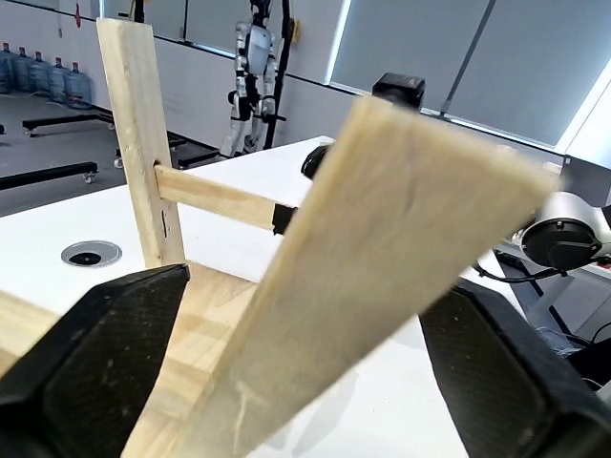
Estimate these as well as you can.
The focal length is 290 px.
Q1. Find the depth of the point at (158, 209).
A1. The camera is 0.217 meters from the point at (158, 209).

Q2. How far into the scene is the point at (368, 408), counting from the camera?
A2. Approximately 0.270 meters.

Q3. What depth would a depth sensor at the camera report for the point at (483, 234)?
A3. The camera is 0.065 meters from the point at (483, 234).

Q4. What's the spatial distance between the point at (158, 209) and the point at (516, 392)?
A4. About 0.228 meters apart.

